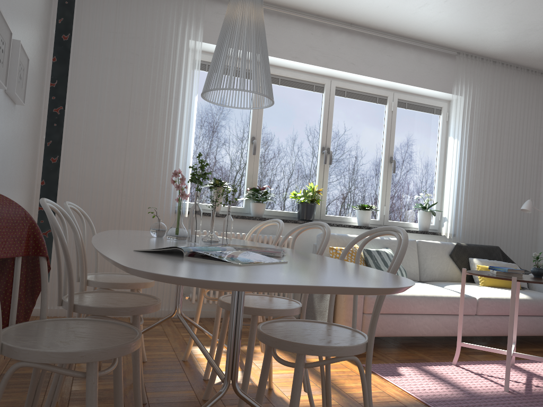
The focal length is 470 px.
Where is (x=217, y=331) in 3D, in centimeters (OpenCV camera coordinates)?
(-30, 67, 264)

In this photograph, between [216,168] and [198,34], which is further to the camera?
[216,168]

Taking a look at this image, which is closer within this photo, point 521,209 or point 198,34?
point 198,34

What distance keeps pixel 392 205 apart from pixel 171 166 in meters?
2.49

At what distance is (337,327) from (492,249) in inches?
145

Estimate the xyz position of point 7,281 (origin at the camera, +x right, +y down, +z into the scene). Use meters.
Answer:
(-0.86, 0.23, 1.54)

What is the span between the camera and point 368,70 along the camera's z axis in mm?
4758

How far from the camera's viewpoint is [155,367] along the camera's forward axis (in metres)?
2.73

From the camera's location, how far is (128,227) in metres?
3.93

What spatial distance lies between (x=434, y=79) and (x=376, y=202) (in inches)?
57.0

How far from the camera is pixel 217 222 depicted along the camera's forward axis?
424 centimetres

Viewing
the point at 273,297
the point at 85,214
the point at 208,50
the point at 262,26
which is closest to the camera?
the point at 262,26

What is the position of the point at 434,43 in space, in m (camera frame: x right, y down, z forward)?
(1.71, -1.77, 4.94)

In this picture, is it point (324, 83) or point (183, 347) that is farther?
point (324, 83)

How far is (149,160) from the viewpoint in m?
3.96

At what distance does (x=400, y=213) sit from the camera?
5198 mm

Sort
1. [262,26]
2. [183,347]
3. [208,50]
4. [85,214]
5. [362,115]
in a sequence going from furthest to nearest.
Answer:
[362,115], [208,50], [183,347], [85,214], [262,26]

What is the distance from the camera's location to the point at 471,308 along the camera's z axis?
3.78 meters

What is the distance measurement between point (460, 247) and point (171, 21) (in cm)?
347

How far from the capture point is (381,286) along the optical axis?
106 centimetres

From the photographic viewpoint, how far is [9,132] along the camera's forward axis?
257 cm

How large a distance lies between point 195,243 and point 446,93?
3.99m

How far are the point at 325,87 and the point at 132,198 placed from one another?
7.44ft
